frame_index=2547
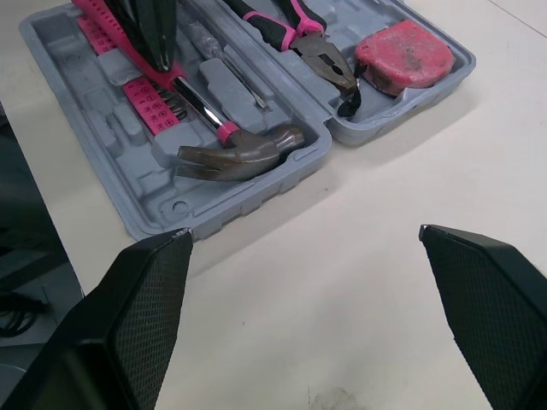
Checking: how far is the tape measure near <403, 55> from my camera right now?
22.7 cm

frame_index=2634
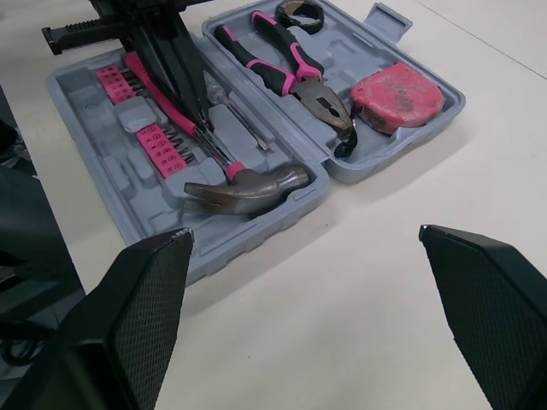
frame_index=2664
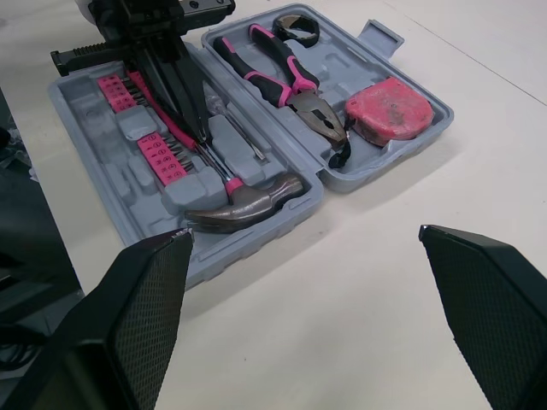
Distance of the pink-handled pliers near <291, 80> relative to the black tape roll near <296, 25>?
9.7 cm

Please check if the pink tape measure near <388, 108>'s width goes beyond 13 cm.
no

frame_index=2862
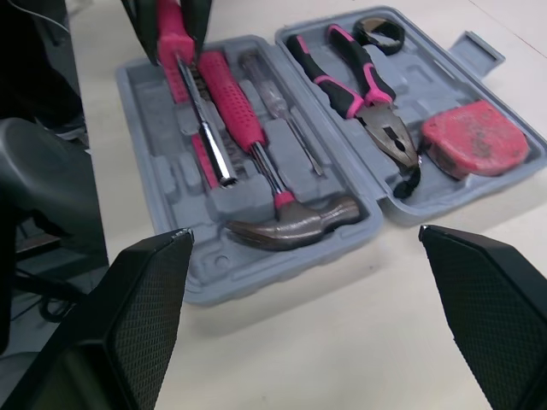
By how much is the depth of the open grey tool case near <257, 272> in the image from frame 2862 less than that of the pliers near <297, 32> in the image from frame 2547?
7.5 cm

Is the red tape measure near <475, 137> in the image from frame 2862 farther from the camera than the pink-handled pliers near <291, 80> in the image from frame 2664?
no

